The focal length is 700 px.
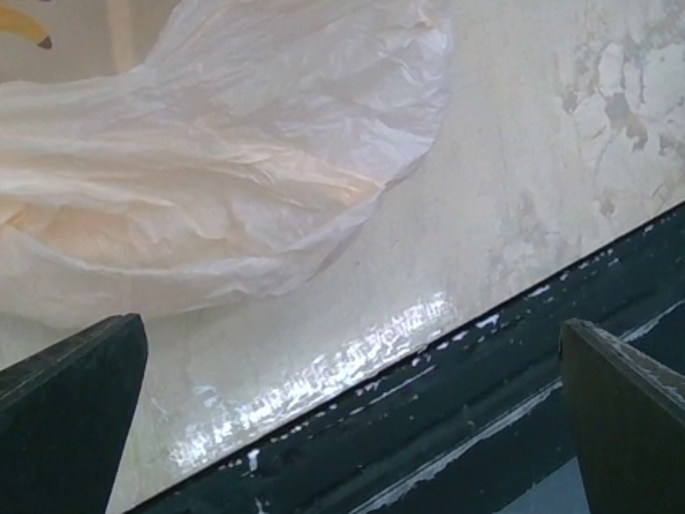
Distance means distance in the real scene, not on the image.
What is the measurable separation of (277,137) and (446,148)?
183mm

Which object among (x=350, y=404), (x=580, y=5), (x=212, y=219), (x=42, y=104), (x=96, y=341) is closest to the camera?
(x=96, y=341)

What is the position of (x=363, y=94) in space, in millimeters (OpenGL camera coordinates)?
(9, 67, -282)

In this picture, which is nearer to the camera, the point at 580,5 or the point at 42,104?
the point at 42,104

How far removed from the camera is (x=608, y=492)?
0.379ft

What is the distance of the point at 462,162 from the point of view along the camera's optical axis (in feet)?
1.46

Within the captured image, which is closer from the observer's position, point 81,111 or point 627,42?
point 81,111

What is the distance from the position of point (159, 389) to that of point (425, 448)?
15.9 cm

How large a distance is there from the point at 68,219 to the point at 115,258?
24 millimetres

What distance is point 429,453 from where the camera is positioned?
16.58 inches

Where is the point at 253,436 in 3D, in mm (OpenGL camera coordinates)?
(-48, -97, -387)

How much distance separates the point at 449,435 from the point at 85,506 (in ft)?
1.08

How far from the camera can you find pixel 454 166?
0.44 m

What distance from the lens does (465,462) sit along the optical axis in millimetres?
429

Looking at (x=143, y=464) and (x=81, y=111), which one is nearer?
(x=81, y=111)

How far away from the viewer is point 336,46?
0.27 metres

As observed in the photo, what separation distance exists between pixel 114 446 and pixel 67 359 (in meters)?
0.03

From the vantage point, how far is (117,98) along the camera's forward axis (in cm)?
27.0

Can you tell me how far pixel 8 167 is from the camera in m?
0.27

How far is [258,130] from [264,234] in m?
0.04

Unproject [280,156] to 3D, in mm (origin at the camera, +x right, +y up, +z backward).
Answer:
(-25, 42, -288)

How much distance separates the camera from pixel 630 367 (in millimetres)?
112

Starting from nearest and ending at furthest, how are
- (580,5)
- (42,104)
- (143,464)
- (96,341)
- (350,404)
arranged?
(96,341)
(42,104)
(143,464)
(350,404)
(580,5)
